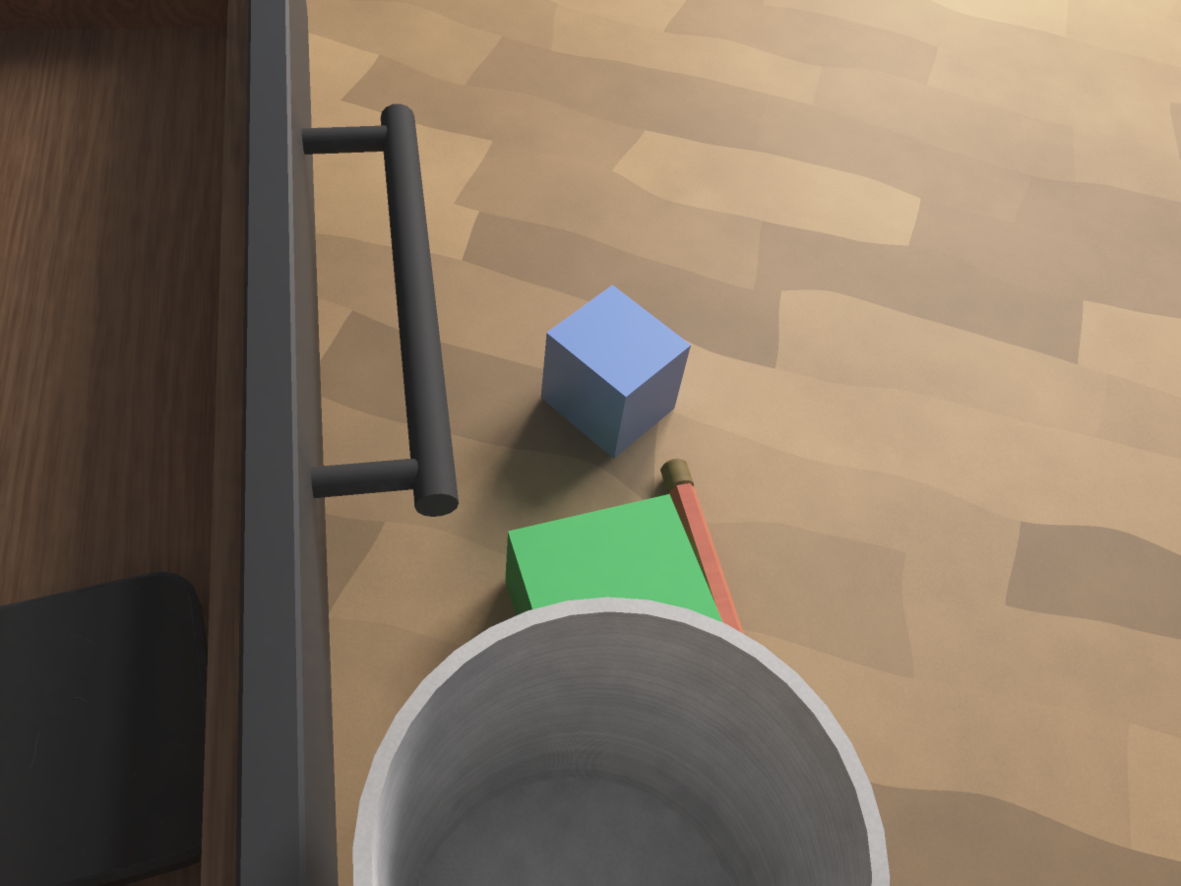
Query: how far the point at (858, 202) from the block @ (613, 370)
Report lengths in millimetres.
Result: 159 mm
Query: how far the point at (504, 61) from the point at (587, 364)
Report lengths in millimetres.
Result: 192 mm
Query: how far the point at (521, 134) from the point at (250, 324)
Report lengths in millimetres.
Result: 204 mm
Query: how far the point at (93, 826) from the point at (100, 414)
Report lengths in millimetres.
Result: 122 mm
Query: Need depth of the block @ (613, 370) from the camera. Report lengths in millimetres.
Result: 328 mm
